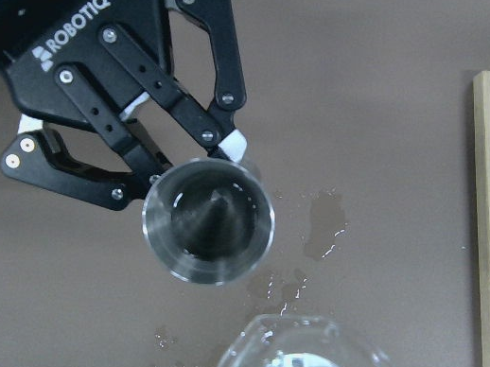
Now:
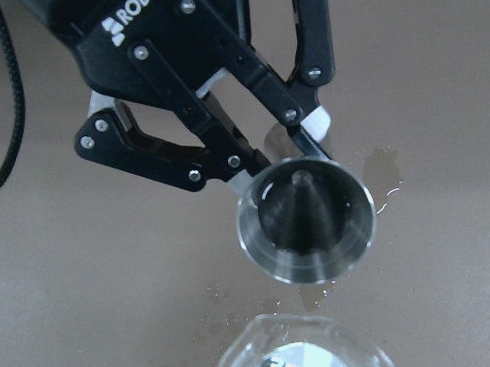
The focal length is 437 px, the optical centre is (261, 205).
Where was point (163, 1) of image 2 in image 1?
[88, 32]
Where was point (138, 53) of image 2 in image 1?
[64, 76]
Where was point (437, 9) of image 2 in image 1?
[370, 66]
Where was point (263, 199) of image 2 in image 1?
[175, 206]
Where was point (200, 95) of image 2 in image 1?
[123, 117]
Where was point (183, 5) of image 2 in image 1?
[106, 34]
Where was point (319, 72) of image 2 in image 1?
[232, 98]
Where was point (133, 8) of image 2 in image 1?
[62, 39]
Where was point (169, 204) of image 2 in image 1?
[118, 249]
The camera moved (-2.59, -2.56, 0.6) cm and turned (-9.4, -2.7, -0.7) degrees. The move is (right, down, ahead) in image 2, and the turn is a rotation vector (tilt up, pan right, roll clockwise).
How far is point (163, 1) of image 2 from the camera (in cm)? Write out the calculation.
Match in image 1: (88, 32)
Lens distortion: small
With the camera's turn undone = (88, 32) rotated by (9.4, 2.7, 0.7) degrees = (101, -56)
Parallax in x = 101 - 163 = -62 px
Pixels from centre = 101 - 261 = -160 px
Depth = (focal length * move right - pixels from centre * move ahead) / parallax = (437 * (-2.59) - (-160) * 0.6) / (-62) = (-1131.83 - (-96)) / (-62) = -1035.83 / (-62) = 16.7 cm
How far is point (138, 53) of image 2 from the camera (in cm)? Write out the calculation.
Match in image 1: (64, 76)
Lens distortion: small
With the camera's turn undone = (64, 76) rotated by (9.4, 2.7, 0.7) degrees = (79, -5)
Parallax in x = 79 - 138 = -59 px
Pixels from centre = 79 - 261 = -182 px
Depth = (focal length * move right - pixels from centre * move ahead) / parallax = (437 * (-2.59) - (-182) * 0.6) / (-59) = (-1131.83 - (-109.2)) / (-59) = -1022.63 / (-59) = 17.3 cm
